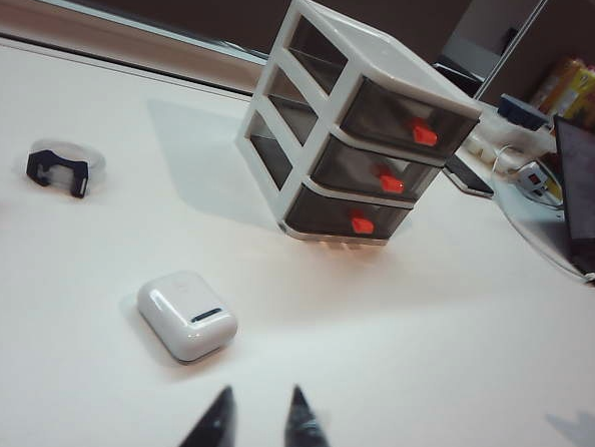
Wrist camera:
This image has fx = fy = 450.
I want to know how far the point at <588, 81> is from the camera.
Roughly 91.5 cm
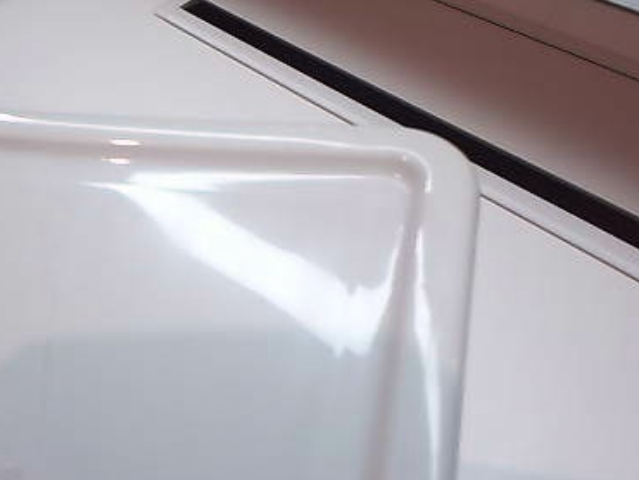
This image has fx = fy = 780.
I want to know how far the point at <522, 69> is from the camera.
Roughly 41.5 cm
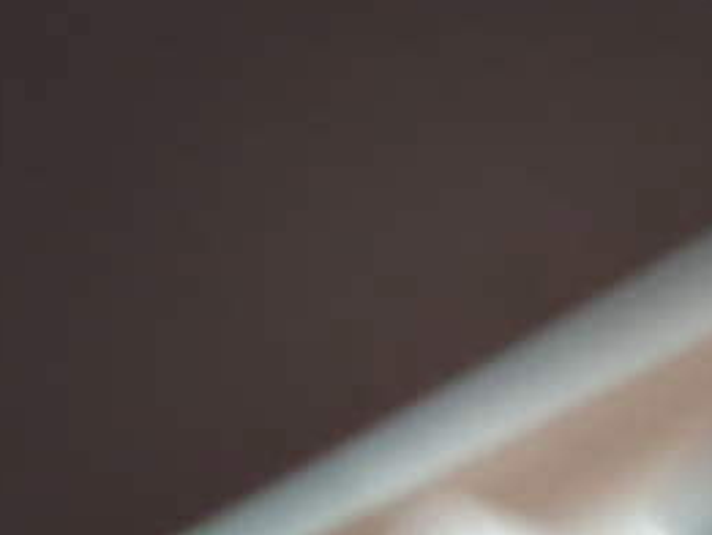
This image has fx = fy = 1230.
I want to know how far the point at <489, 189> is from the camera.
Roughly 64.8 cm
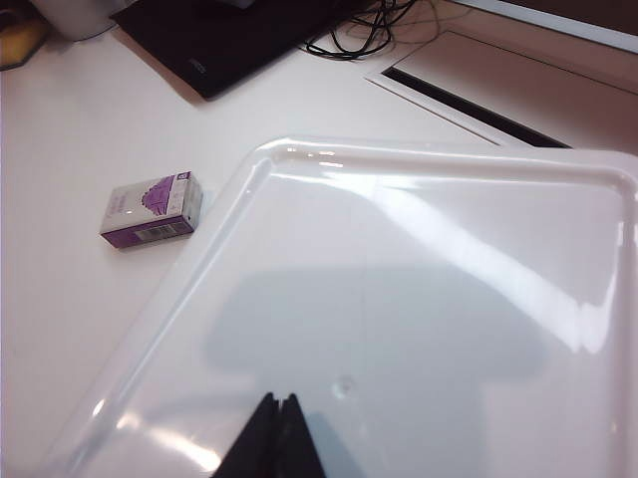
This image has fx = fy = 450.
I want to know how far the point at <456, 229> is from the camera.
Roughly 29.9 cm
